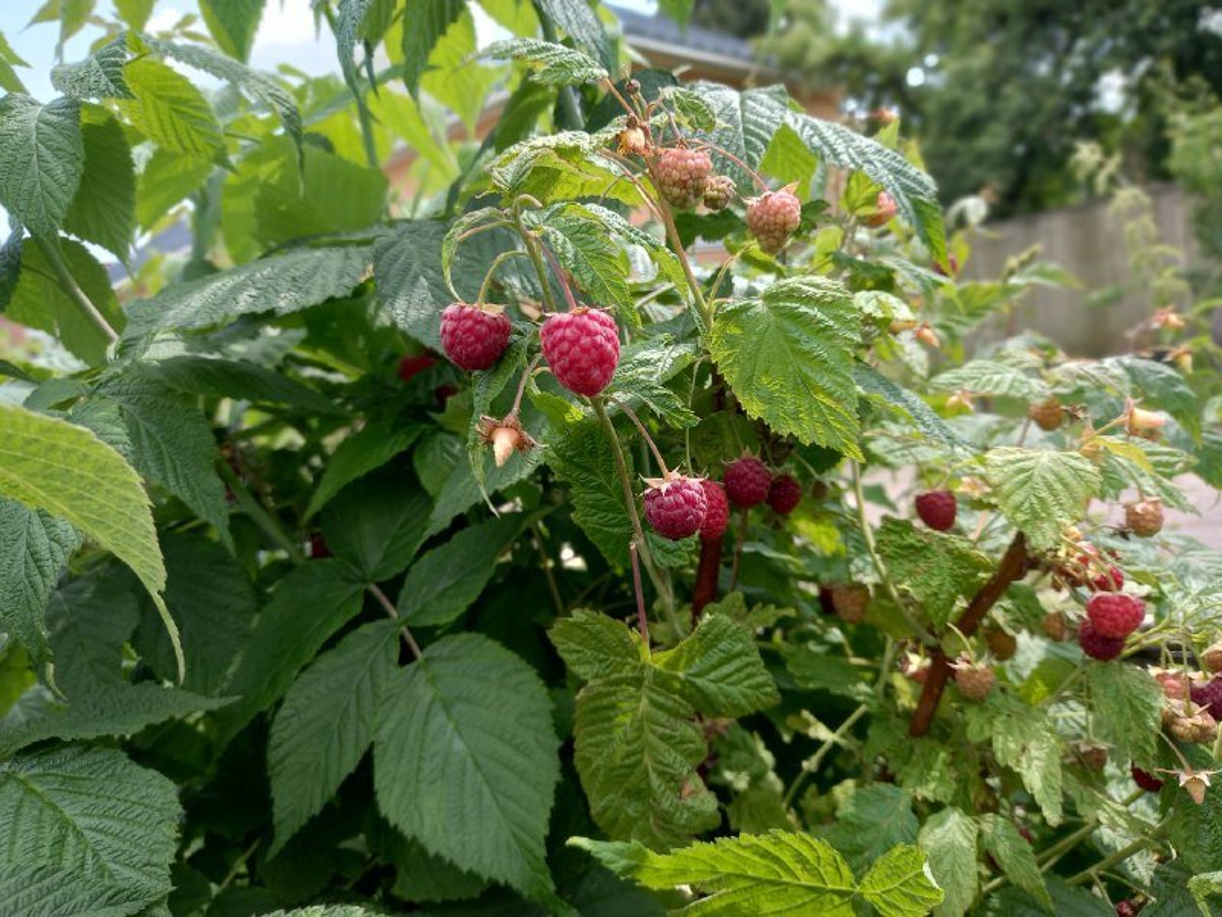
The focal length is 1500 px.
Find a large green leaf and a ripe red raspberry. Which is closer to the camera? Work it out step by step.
Large green leaf: at (469, 760), depth ≈ 47.5 cm
Ripe red raspberry: at (581, 349), depth ≈ 37.4 cm
Comparison: 37.4 < 47.5
Answer: ripe red raspberry
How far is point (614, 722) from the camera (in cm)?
42.7
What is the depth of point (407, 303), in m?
0.49
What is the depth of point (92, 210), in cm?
55.3
